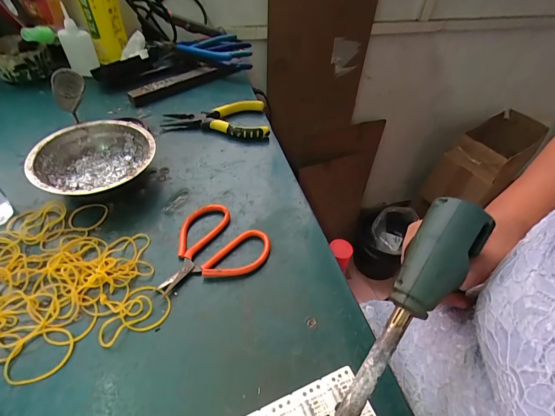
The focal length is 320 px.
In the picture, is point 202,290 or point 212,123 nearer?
point 202,290

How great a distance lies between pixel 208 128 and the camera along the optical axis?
45.1 cm

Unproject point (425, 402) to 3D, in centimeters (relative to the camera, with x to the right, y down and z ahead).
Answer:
(11.6, 15.3, 25.1)

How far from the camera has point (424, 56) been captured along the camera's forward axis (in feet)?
2.335

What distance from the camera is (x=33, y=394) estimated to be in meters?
0.229

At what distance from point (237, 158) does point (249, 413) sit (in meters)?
0.289

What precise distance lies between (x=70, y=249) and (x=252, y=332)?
19.5cm

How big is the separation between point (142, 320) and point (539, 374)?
0.271 metres

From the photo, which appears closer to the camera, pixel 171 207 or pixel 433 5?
pixel 171 207

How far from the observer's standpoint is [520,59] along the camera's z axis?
841mm

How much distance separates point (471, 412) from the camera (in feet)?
0.722

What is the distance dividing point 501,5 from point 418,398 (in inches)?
37.41

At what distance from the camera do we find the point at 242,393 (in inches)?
9.41

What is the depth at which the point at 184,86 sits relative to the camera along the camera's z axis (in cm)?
50.7

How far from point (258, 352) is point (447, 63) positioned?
805 millimetres

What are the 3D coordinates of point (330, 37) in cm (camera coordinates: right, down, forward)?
(11.0, -35.6, 66.5)

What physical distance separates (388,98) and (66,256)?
0.786m

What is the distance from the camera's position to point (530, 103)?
972 mm

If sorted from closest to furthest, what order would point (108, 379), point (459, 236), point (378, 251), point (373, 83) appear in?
point (459, 236)
point (108, 379)
point (373, 83)
point (378, 251)

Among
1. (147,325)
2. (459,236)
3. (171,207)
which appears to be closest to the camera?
(459,236)

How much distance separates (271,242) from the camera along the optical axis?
33.1cm

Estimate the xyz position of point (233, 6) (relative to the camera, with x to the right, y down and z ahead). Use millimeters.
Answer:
(-103, -473, 748)

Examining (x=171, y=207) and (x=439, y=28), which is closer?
(x=171, y=207)
